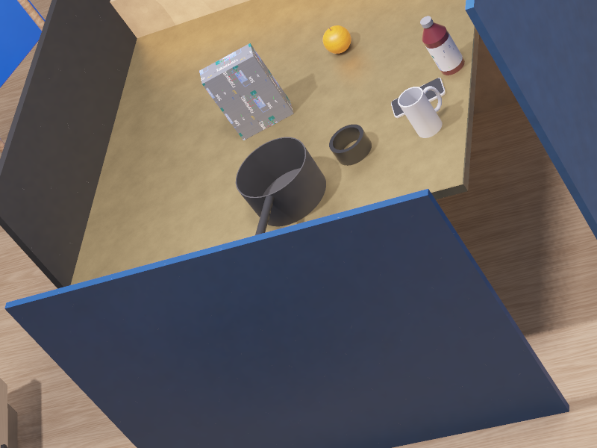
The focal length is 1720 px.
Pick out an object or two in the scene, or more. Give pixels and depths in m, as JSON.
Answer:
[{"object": "bottle", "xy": [441, 47], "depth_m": 4.304}]

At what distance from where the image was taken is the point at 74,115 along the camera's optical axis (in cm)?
478.7

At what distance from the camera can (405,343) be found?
4.217m

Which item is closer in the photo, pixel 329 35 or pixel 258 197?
pixel 258 197

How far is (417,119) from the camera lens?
13.802 feet

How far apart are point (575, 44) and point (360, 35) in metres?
0.628

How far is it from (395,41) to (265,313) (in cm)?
86.6

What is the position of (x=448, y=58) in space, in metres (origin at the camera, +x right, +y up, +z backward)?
(0.378, 0.416, -4.330)

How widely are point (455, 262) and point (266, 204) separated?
504 millimetres

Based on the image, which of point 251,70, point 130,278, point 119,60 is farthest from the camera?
point 119,60

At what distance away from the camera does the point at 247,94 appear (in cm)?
451.5

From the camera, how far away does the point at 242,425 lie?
4.560 meters

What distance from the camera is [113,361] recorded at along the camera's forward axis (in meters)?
4.414

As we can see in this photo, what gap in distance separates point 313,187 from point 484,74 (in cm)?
109.2

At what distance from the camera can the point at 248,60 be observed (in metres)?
4.448

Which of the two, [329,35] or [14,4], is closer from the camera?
[329,35]

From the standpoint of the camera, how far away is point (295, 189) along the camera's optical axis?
422.2 cm

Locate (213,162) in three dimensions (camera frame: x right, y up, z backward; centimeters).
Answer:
(-22.7, 16.5, -461.0)
